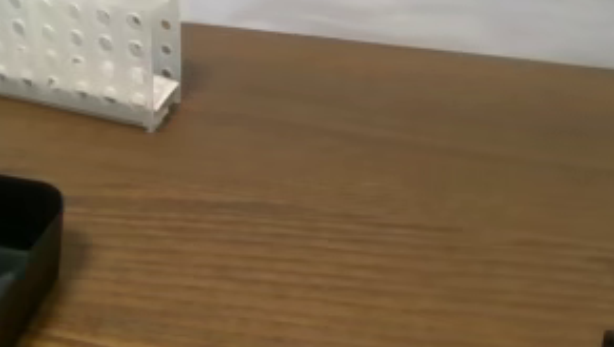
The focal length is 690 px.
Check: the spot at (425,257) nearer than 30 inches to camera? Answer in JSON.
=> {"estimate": true}
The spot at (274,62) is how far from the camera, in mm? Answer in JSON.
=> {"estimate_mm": 585}
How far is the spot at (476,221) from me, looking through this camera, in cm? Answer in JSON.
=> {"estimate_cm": 42.4}
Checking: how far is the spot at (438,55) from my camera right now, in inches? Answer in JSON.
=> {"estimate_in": 24.7}
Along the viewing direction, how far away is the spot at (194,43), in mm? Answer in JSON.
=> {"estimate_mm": 605}
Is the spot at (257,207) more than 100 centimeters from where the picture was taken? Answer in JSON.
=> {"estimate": false}
